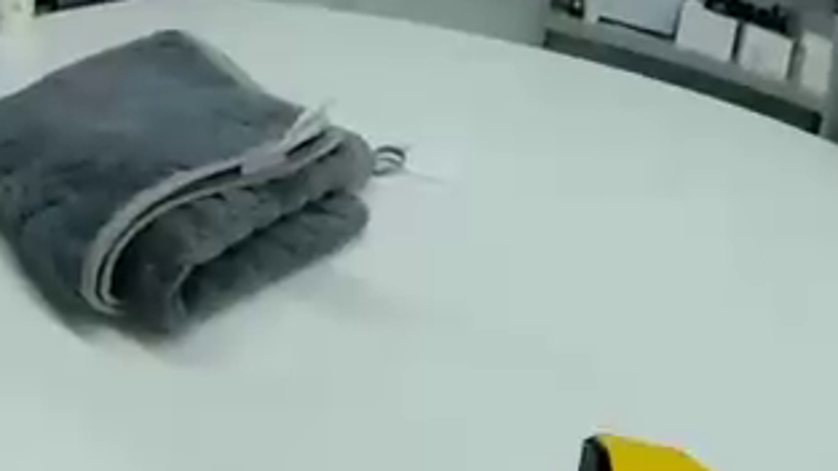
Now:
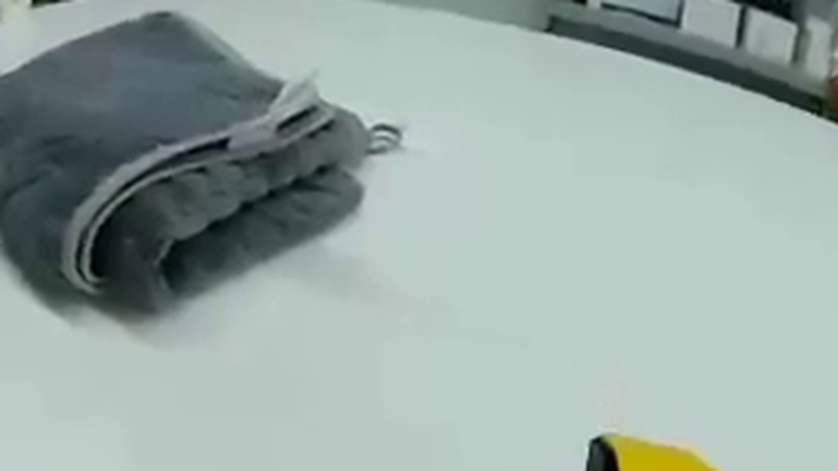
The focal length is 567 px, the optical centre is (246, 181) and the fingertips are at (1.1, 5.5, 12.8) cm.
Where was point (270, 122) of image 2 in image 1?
[282, 148]
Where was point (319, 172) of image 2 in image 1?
[328, 196]
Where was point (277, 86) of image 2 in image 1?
[290, 112]
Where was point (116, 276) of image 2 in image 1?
[136, 299]
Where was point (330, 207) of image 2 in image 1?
[337, 229]
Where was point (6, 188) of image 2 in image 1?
[23, 211]
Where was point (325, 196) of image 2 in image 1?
[332, 219]
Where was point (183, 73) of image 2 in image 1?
[194, 96]
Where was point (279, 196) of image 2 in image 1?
[290, 220]
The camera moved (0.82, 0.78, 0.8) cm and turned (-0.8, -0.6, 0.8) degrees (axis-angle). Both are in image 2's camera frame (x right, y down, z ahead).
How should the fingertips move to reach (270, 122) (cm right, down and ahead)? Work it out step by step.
Match in image 1: (282, 148)
Lens distortion: small
Corrected for the turn = (282, 148) rotated by (0.8, 0.6, -0.8) degrees = (287, 139)
Parallax in x = 287 - 270 = 17 px
Pixels from centre = 287 - 246 = 41 px
Depth = (focal length × move right - pixels from centre × move ahead) / parallax = (567 × 0.82 - 41 × 0.8) / 17 = (464.94 - 32.8) / 17 = 432.14 / 17 = 25.4 cm
Right of the camera = (x - centre x) × depth / focal length = (270 - 246) × 25.4 / 567 = 1.1 cm
Down from the camera = (y - centre y) × depth / focal length = (122 - 181) × 25.4 / 567 = -2.6 cm
Offset = (right, down, depth) - fingertips = (1.1, -2.6, 25.4) - (1.1, 5.5, 12.8) = (0.0, -8.1, 12.6) cm
Between the fingers? no
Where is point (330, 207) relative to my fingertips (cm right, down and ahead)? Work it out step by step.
Match in image 1: (337, 229)
Lens distortion: small
Corrected for the turn = (337, 229) rotated by (0.8, 0.6, -0.8) degrees = (344, 220)
Parallax in x = 344 - 330 = 14 px
Pixels from centre = 344 - 246 = 98 px
Depth = (focal length × move right - pixels from centre × move ahead) / parallax = (567 × 0.82 - 98 × 0.8) / 14 = (464.94 - 78.4) / 14 = 386.54 / 14 = 27.6 cm
Right of the camera = (x - centre x) × depth / focal length = (330 - 246) × 27.6 / 567 = 4.1 cm
Down from the camera = (y - centre y) × depth / focal length = (207 - 181) × 27.6 / 567 = 1.3 cm
Offset = (right, down, depth) - fingertips = (4.1, 1.3, 27.6) - (1.1, 5.5, 12.8) = (3.0, -4.2, 14.8) cm
Between the fingers? no
